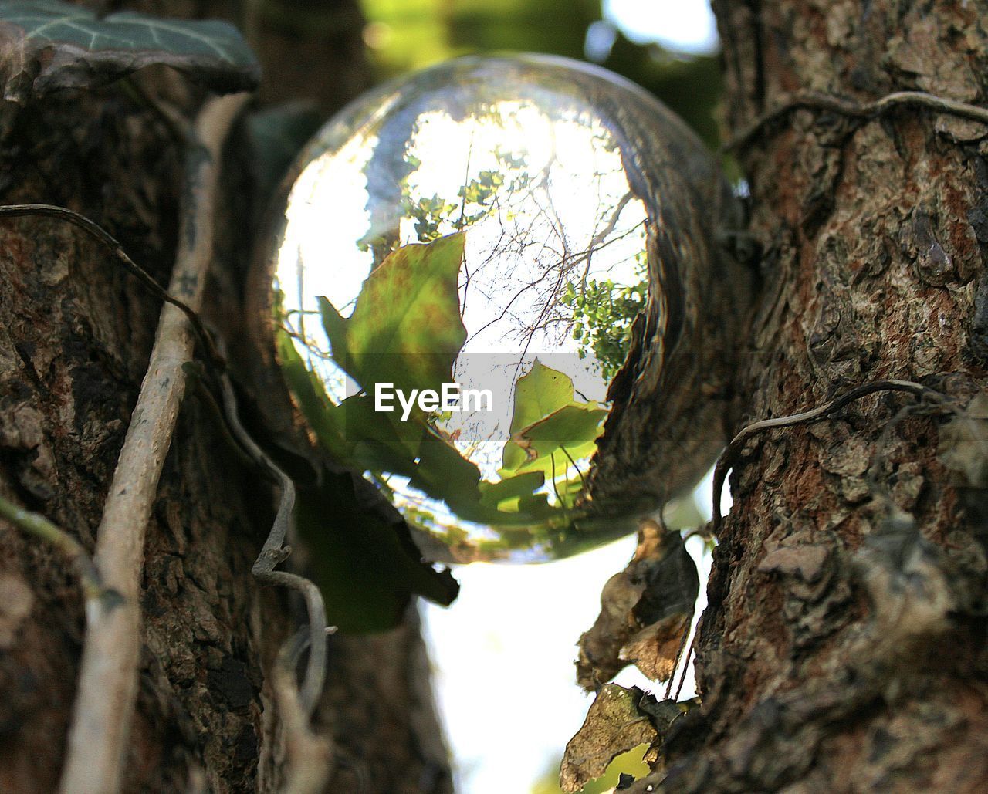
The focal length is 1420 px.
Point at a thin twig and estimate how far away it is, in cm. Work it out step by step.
Position in the image: (282, 552)
Opposite edges: (226, 377), (312, 709)
Span in the image = sqrt((312 - 226)^2 + (709 - 377)^2) = 343 px
Actual span ≈ 5.2 cm
Distance = focal length * actual span / span in the image = 1420 * 5.2 / 343 = 21.5 cm
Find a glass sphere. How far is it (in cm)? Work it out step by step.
Position in the image: (475, 292)
Opposite edges: (455, 557), (490, 59)
Span in the image = sqrt((490 - 455)^2 + (557 - 59)^2) = 499 px
Actual span ≈ 8.0 cm
Distance = focal length * actual span / span in the image = 1420 * 8.0 / 499 = 22.8 cm
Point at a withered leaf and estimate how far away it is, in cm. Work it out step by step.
Position in the image: (642, 611)
Opposite edges: (589, 688), (680, 535)
Span in the image = sqrt((680 - 589)^2 + (688 - 535)^2) = 178 px
Actual span ≈ 3.0 cm
Distance = focal length * actual span / span in the image = 1420 * 3.0 / 178 = 23.9 cm
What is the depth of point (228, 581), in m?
0.235
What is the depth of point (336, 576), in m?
0.260
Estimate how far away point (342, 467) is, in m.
0.241
